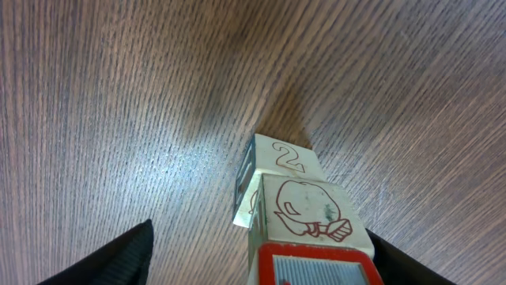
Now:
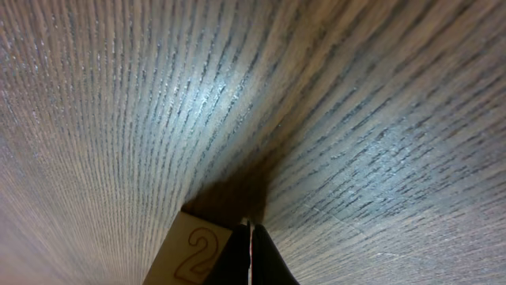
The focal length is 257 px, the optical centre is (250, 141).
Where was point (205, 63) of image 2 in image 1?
out of view
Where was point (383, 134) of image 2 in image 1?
[397, 17]
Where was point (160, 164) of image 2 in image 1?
[232, 85]
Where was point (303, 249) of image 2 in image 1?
[342, 163]
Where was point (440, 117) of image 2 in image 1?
out of view
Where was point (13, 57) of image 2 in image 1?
out of view
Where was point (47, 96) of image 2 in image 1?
[149, 25]
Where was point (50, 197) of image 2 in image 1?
[82, 175]
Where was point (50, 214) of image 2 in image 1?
[66, 209]
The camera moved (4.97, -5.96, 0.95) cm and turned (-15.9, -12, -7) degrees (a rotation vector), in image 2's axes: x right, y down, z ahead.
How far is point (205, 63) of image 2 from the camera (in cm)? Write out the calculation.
Match in image 1: out of view, so can't triangulate
Depth ≈ 5.6 cm
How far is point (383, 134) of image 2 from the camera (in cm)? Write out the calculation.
Match in image 1: (397, 17)
Lens distortion: small
With the camera's turn undone = (397, 17) rotated by (15.9, 12, 7) degrees = (553, -93)
Parallax in y = -93 - 134 = -227 px
Pixels from centre = -93 - 141 = -234 px
Depth = (focal length · move down - pixels from centre · move ahead) / parallax = (257 · (-5.96) - (-234) · 0.95) / (-227) = (-1531.72 - (-222.3)) / (-227) = -1309.42 / (-227) = 5.8 cm
